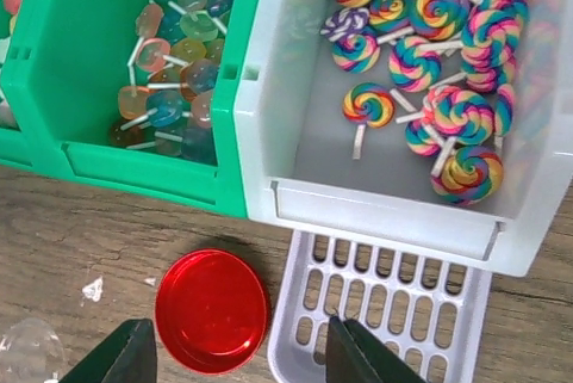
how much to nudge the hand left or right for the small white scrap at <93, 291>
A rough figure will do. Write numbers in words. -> nine centimetres left
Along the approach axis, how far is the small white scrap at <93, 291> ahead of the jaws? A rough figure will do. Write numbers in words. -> sixteen centimetres
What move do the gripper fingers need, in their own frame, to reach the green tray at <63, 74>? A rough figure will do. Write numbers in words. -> ten centimetres left, two centimetres up, eighteen centimetres forward
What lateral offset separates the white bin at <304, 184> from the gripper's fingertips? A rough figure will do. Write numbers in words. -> three centimetres right
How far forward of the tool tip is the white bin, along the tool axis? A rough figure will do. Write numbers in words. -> twelve centimetres
